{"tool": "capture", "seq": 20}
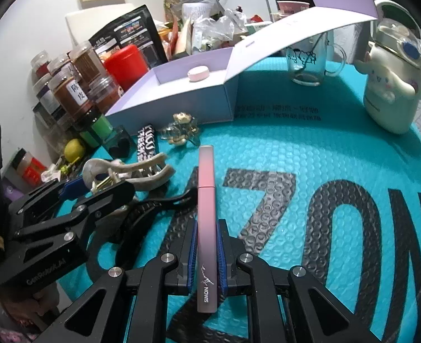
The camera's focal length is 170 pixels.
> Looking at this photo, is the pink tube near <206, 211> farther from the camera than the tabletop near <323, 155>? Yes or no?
No
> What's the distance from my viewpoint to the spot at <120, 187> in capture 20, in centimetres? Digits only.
12.0
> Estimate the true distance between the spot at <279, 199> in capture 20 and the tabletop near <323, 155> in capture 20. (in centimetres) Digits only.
7.5
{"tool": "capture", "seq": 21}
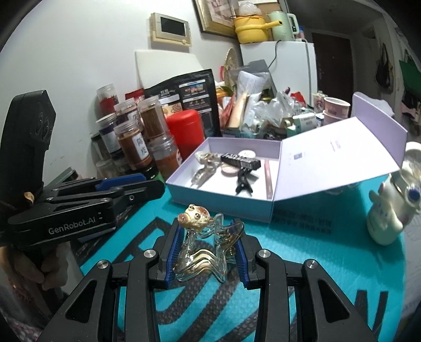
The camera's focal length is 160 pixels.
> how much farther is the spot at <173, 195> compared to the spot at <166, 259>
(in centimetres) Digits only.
28.5
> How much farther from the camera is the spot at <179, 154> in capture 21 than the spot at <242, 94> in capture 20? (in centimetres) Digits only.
16.2
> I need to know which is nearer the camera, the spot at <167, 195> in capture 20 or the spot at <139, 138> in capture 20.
spot at <167, 195> in capture 20
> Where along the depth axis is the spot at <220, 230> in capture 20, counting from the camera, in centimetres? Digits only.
10.0
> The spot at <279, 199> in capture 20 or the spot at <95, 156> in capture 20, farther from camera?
spot at <95, 156> in capture 20
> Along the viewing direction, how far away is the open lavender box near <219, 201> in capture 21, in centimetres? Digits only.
30.1
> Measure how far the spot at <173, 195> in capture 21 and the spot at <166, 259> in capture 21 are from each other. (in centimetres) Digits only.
29.0
